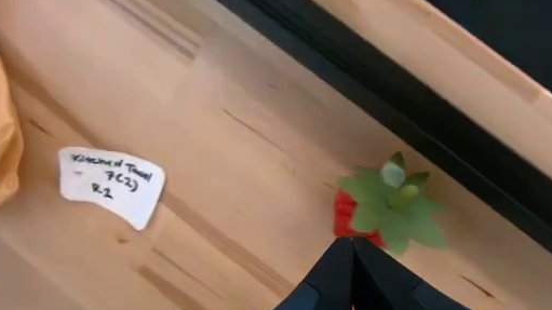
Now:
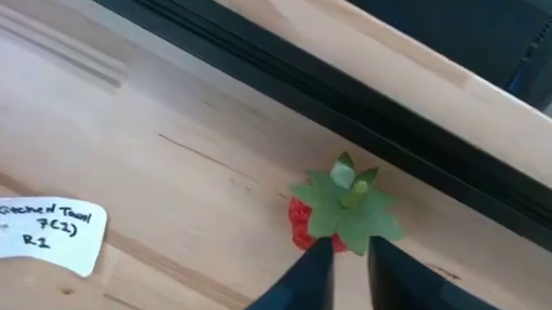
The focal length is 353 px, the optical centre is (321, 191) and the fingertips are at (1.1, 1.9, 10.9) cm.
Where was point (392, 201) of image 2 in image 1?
[438, 207]
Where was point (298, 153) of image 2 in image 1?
[351, 147]
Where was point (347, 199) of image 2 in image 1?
[394, 199]
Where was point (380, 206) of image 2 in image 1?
[426, 211]
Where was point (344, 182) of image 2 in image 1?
[393, 181]
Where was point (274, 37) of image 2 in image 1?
[347, 29]
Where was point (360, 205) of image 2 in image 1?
[406, 207]
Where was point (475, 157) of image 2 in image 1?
[530, 175]
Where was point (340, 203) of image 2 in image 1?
[387, 202]
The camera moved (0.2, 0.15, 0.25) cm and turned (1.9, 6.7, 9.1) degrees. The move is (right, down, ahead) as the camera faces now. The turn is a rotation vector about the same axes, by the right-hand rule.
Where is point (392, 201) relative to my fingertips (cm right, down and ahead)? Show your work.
Match in image 1: (438, 207)
Lens distortion: small
Without the rotation = (438, 207) rotated by (-1.9, -6.7, -9.1) degrees = (396, 203)
Parallax in x = 396 - 392 = 4 px, too small to triangulate
Depth by eye ≈ 13.5 cm
Right of the camera = (x - centre x) * depth / focal length = (392 - 321) * 13.5 / 353 = 2.7 cm
Down from the camera = (y - centre y) * depth / focal length = (201 - 191) * 13.5 / 353 = 0.4 cm
From the fingertips = (right, down, depth) - fingertips = (2.7, 0.4, 13.5) - (1.1, 1.9, 10.9) = (1.6, -1.5, 2.6) cm
If I closed now, would that point be between the fingertips? no
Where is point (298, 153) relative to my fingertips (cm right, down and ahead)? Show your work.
Match in image 1: (351, 147)
Lens distortion: small
Without the rotation = (351, 147) rotated by (-1.9, -6.7, -9.1) degrees = (303, 158)
Parallax in x = 303 - 298 = 5 px, too small to triangulate
Depth by eye ≈ 14.7 cm
Right of the camera = (x - centre x) * depth / focal length = (298 - 321) * 14.7 / 353 = -1.0 cm
Down from the camera = (y - centre y) * depth / focal length = (153 - 191) * 14.7 / 353 = -1.6 cm
From the fingertips = (right, down, depth) - fingertips = (-1.0, -1.6, 14.7) - (1.1, 1.9, 10.9) = (-2.1, -3.5, 3.8) cm
If I closed now, would that point be between the fingertips? no
